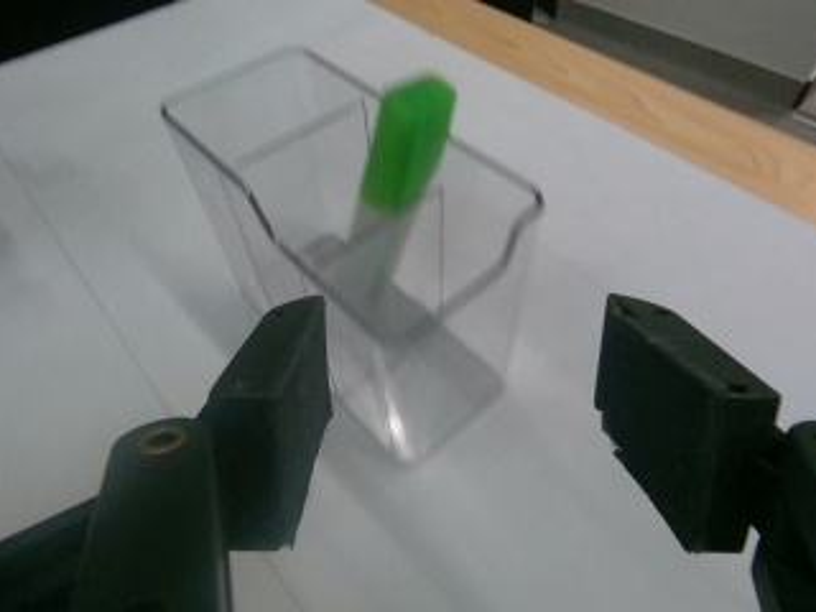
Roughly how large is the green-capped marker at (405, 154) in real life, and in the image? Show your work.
Actual span ≈ 4.2 cm
Opposite edges: (393, 209), (424, 75)
Span in pixels = √((424 − 393)² + (209 − 75)²) = 138 px
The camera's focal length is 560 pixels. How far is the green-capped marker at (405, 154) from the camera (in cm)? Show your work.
Distance = focal length × actual span ÷ span in pixels = 560 × 4.2 ÷ 138 = 17.0 cm
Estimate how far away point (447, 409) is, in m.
0.212
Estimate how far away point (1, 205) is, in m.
0.322
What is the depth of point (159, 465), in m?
0.062
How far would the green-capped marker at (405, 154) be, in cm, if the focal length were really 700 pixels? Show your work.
Distance = focal length × actual span ÷ span in pixels = 700 × 4.2 ÷ 138 = 21.3 cm
